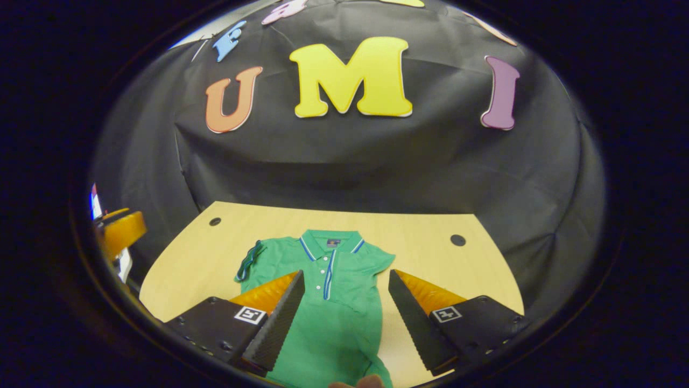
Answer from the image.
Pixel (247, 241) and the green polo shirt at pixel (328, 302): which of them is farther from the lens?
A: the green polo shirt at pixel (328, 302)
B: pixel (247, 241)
B
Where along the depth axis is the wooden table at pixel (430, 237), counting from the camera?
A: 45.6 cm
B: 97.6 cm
A
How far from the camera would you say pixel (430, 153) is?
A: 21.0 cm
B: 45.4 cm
B
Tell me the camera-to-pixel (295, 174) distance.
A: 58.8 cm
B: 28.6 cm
A
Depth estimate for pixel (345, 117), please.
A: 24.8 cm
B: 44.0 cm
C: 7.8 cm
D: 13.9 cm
B
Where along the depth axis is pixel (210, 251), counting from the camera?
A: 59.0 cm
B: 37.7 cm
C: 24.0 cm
B
